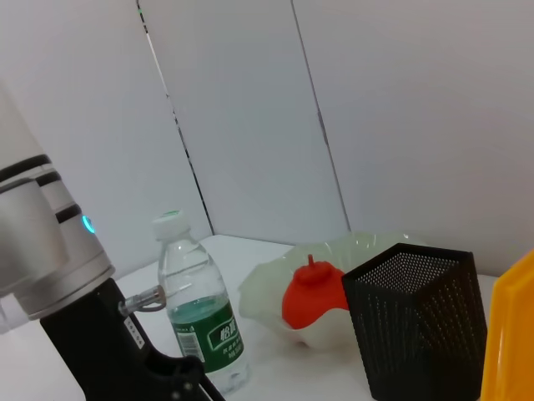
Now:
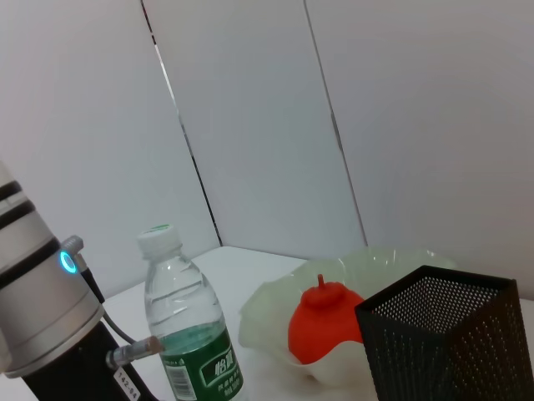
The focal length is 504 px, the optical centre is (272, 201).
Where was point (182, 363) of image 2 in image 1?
[192, 330]
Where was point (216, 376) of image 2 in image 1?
[221, 341]
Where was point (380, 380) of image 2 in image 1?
[362, 337]
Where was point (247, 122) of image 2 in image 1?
[239, 118]
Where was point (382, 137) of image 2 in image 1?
[364, 133]
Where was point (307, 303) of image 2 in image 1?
[299, 279]
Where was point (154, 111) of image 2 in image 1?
[150, 107]
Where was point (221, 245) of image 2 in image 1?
[213, 234]
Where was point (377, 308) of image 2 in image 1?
[360, 278]
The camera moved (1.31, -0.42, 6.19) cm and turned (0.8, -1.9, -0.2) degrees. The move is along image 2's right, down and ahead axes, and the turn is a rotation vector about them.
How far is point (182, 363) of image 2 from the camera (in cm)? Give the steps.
Same point in image 1: (192, 330)
Lens distortion: small
Without the rotation = (192, 330) rotated by (-0.8, 1.9, 0.2) degrees = (208, 337)
Shift in x = 208 - 182 = 26 px
Pixels from centre = 208 - 272 = -64 px
Depth = (focal length * move right - pixels from centre * move ahead) / shift = (504 * 1.31 - (-64) * 6.19) / 26 = (660.24 - (-396.16)) / 26 = 1056.4 / 26 = 40.6 cm
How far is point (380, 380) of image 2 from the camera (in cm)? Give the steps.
Same point in image 1: (362, 337)
Lens distortion: small
Without the rotation = (362, 337) rotated by (-0.8, 1.9, 0.2) degrees = (379, 346)
Shift in y = 346 - 380 = -34 px
Pixels from centre = 346 - 201 = 145 px
Depth = (focal length * move down - pixels from centre * move ahead) / shift = (504 * (-0.42) - 145 * 6.19) / (-34) = (-211.68 - 897.55) / (-34) = -1109.23 / (-34) = 32.6 cm
